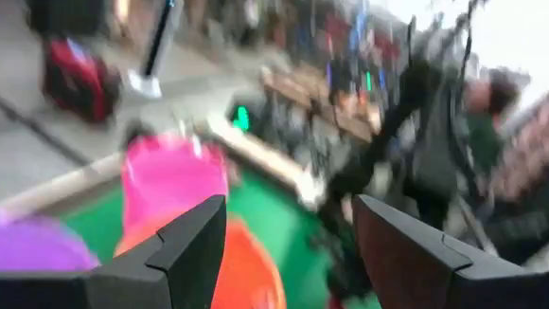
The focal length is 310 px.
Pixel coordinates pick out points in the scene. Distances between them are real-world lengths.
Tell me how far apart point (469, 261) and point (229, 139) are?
2.592ft

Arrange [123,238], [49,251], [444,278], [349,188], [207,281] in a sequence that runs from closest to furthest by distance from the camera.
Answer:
1. [444,278]
2. [207,281]
3. [49,251]
4. [123,238]
5. [349,188]

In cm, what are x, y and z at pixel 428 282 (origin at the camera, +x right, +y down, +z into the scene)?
(3.3, 2.8, 6.7)

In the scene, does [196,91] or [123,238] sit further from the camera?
[196,91]

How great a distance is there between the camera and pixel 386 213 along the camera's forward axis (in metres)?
0.089

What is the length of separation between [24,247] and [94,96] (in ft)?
6.566

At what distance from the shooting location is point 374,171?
641 mm

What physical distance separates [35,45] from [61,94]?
41.53 inches

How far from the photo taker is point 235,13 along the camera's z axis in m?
4.296

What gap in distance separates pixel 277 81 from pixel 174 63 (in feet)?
8.419

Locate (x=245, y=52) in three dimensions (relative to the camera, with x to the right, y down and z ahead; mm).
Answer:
(-429, -1497, 4506)

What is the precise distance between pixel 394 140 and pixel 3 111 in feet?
7.269

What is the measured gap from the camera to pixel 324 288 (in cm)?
53.7

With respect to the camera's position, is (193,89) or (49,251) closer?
(49,251)

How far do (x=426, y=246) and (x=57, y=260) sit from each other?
1.001 feet

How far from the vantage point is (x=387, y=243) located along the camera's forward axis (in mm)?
83

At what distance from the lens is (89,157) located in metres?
1.799

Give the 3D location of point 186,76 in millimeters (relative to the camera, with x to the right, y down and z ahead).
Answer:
(-1070, -953, 3712)

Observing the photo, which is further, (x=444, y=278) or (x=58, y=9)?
(x=58, y=9)

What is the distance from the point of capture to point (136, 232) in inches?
11.71

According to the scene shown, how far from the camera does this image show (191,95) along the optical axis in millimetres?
3311

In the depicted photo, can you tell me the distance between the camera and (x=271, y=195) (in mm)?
710

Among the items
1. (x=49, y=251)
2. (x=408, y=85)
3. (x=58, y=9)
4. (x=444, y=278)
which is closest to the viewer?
(x=444, y=278)
